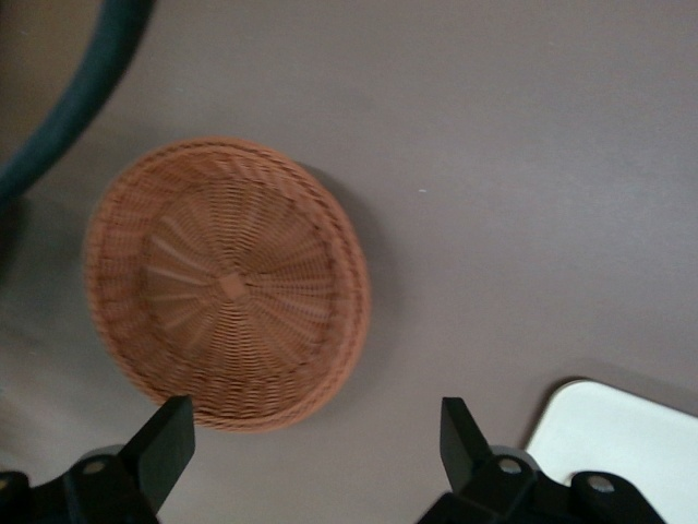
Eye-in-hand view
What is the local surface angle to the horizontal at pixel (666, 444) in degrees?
approximately 1°
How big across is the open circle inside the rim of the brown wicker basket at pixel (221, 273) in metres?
approximately 0.272 metres
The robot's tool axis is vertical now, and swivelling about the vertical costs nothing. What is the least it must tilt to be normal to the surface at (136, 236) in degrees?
approximately 56°
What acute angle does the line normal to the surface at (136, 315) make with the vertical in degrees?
approximately 55°
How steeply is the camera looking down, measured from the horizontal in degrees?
approximately 75°
